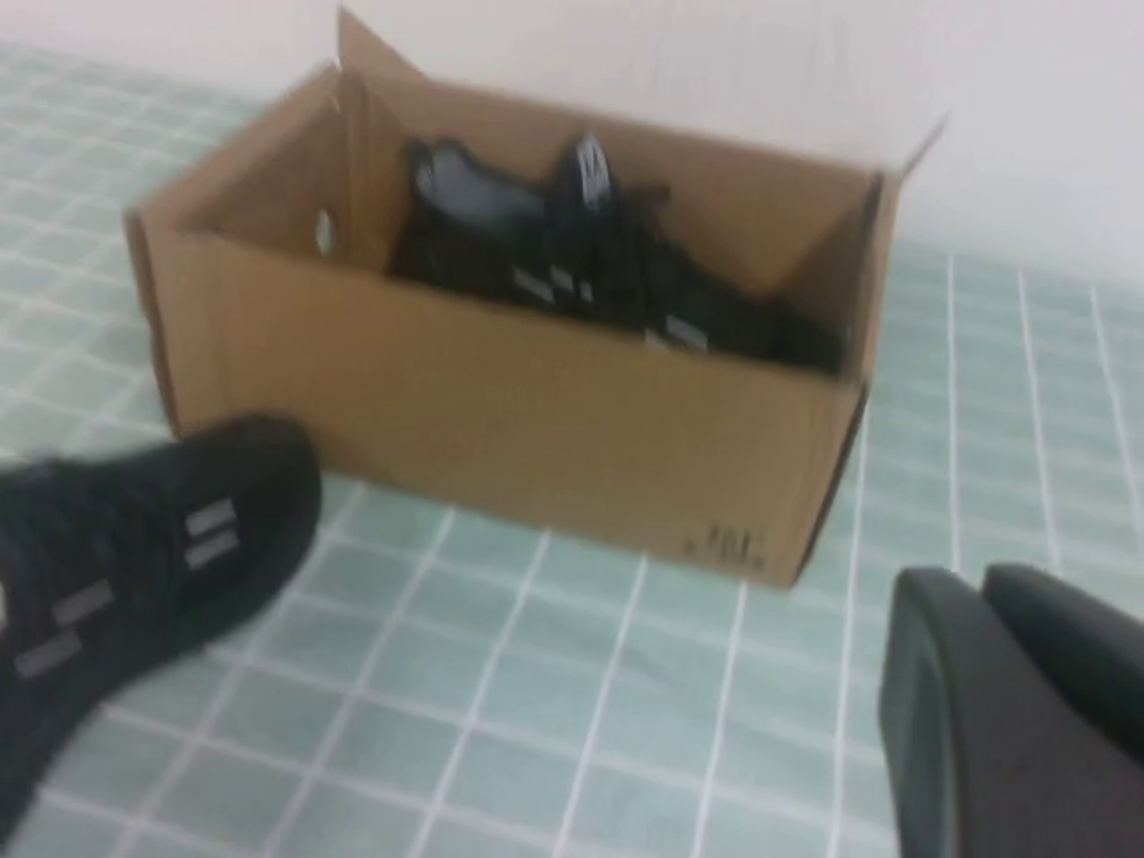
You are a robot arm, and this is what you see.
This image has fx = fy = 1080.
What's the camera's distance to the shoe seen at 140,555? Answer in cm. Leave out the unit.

40.4

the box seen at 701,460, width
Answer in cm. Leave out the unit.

30.6

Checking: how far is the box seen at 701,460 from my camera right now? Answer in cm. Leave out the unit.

43.7

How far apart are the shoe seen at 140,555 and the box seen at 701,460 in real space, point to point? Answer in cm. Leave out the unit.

21.8

